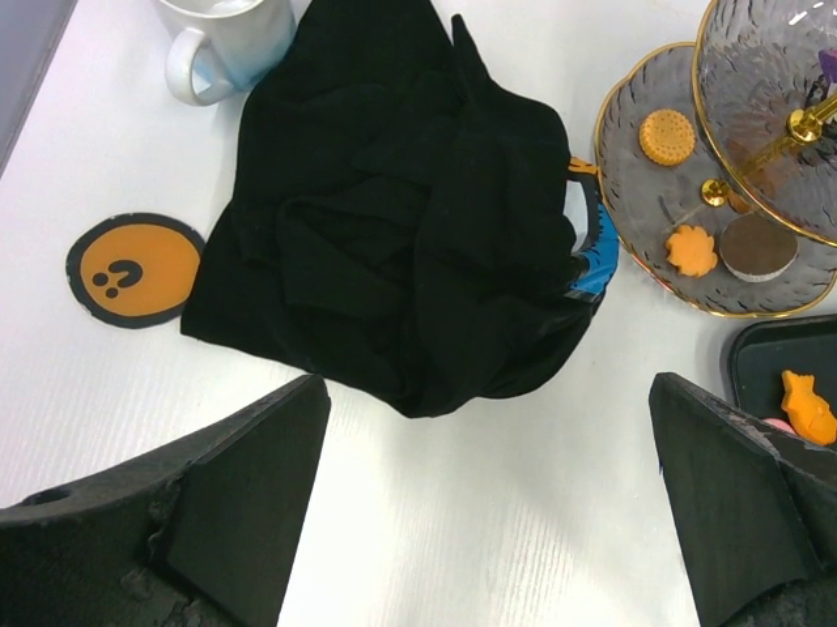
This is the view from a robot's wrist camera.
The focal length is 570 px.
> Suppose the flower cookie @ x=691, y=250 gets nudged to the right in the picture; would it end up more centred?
No.
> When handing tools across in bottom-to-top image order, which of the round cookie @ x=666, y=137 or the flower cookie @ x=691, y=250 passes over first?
The flower cookie.
